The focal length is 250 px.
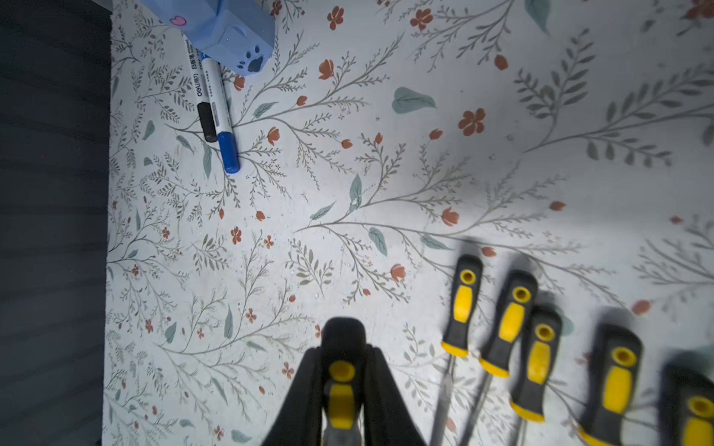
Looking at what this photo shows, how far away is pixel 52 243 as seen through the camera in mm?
364

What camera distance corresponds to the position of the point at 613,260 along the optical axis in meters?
0.138

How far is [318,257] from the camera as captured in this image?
0.222 m

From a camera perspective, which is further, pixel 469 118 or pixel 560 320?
pixel 469 118

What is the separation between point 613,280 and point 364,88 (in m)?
0.198

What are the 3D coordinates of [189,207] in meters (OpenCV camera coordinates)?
(-0.189, -0.013, 0.303)

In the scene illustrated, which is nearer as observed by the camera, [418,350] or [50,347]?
[418,350]

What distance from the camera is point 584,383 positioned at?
144 mm

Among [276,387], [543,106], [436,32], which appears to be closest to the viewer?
[543,106]

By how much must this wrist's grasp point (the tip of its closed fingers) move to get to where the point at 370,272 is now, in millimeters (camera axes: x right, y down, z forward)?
(19, -10, 105)

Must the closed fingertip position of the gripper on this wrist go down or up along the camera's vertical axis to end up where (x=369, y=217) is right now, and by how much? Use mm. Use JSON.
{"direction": "up", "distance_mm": 51}

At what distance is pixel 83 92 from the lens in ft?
1.292

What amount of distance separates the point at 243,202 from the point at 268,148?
59mm

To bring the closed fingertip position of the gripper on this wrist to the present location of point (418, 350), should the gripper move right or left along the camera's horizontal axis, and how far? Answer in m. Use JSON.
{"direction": "right", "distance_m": 0.053}

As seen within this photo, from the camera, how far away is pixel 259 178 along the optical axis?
0.253m

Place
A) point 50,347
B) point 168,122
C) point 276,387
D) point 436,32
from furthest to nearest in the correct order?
1. point 50,347
2. point 168,122
3. point 276,387
4. point 436,32

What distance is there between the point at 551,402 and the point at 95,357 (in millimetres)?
602

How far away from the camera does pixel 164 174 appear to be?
1.070 ft

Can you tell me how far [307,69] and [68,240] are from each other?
0.444m

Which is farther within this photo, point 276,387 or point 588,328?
point 276,387

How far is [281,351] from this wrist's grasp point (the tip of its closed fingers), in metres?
0.172

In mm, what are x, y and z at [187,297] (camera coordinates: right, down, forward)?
(-194, 91, 306)

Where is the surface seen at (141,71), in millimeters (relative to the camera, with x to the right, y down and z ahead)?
(-288, -194, 352)

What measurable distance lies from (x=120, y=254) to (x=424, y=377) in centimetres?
45.2

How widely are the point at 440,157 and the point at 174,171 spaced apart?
0.316m

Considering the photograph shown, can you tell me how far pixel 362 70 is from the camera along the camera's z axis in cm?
20.4

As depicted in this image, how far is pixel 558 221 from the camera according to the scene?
0.488ft
